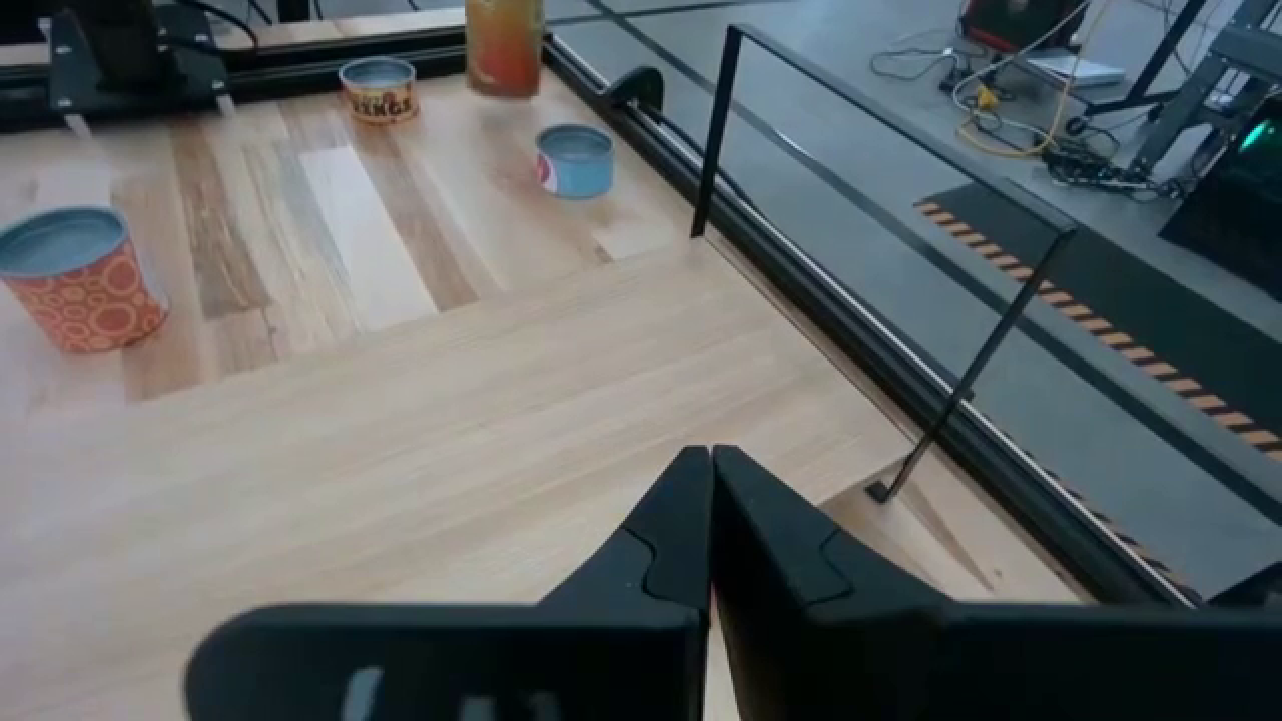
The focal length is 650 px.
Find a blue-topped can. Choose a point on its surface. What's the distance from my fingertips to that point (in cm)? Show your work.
Where the fingertips would meet: pixel (712, 476), depth ~ 10.9 cm
Blue-topped can: pixel (575, 149), depth ~ 54.4 cm
Ahead = object depth - fingertip depth = 54.4 - 10.9 = 43.5 cm
Right of the fingertips ~ -7.2 cm
Down from the fingertips ~ -19.9 cm
Distance = sqrt(ahead**2 + right**2 + down**2) = sqrt(43.5**2 + (-7.2)**2 + (-19.9)**2) = 48.4 cm
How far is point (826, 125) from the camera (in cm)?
278.0
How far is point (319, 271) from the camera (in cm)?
44.5
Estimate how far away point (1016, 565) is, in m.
0.333
